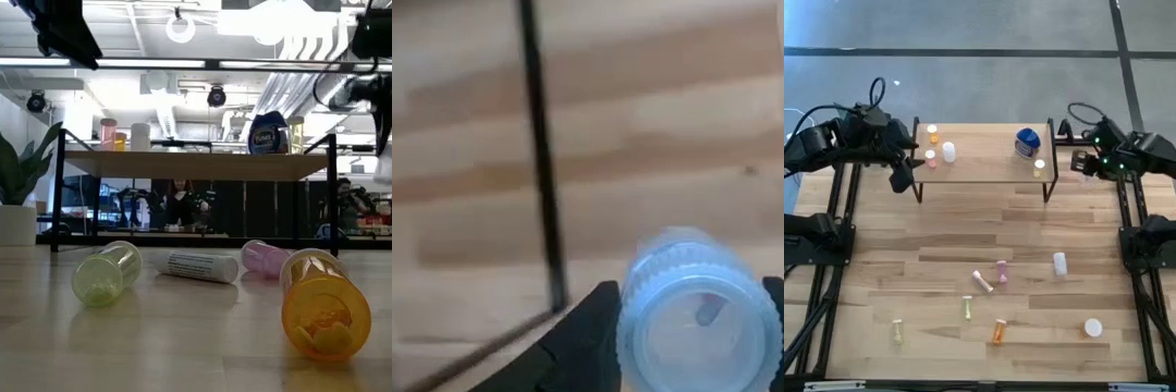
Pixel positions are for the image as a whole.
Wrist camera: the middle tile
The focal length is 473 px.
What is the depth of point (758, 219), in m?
0.25
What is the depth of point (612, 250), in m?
0.27
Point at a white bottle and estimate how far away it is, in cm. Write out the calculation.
Pixel: (698, 342)
Endpoints: (630, 384), (752, 277)
Size in pixels = √((752 − 630)² + (384 − 277)²) = 162 px
Real size ≈ 3.1 cm
Distance = focal length × real size ÷ size in pixels = 473 × 3.1 ÷ 162 = 9.1 cm
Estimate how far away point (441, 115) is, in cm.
29.7
